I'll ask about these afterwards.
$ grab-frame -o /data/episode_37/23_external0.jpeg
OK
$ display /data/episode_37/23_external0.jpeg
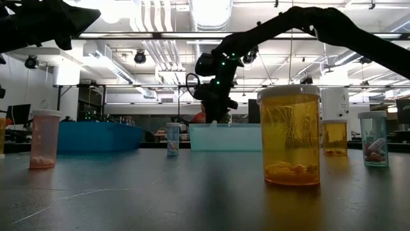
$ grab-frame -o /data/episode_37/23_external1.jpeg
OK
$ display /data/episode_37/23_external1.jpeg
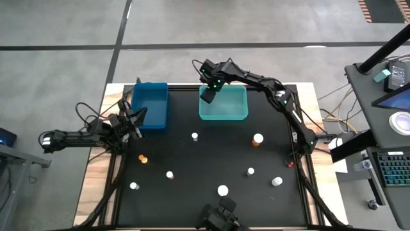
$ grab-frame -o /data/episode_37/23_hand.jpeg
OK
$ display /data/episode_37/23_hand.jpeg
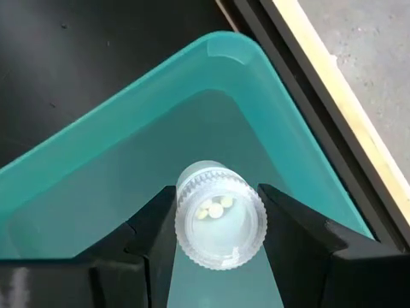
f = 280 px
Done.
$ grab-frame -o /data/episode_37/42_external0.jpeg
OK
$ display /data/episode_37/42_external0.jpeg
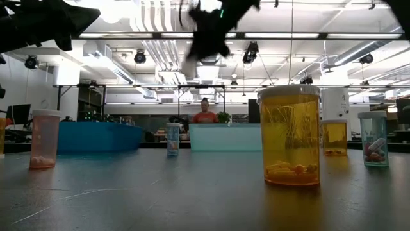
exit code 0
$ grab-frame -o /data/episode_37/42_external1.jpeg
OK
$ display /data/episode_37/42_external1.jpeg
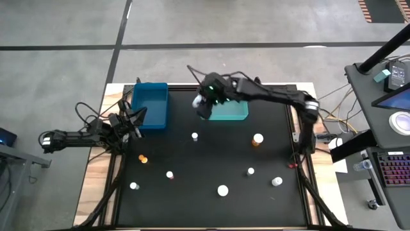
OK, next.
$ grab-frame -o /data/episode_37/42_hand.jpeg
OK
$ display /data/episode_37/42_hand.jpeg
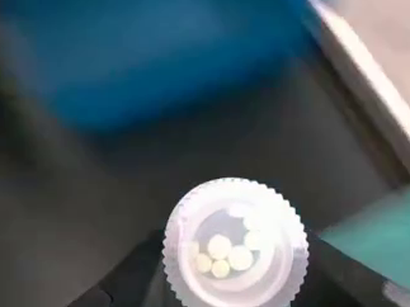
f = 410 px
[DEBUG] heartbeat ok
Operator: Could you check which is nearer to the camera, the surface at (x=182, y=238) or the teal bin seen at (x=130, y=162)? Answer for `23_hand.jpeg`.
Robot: It's the surface at (x=182, y=238).
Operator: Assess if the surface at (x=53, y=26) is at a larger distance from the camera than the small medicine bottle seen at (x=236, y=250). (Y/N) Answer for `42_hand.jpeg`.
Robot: Y
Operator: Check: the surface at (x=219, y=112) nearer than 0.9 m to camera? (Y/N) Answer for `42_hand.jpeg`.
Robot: Y
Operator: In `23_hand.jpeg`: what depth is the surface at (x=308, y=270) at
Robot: Its depth is about 0.069 m.
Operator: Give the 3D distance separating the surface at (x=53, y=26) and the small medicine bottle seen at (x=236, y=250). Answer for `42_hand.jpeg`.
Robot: They're about 0.407 m apart.
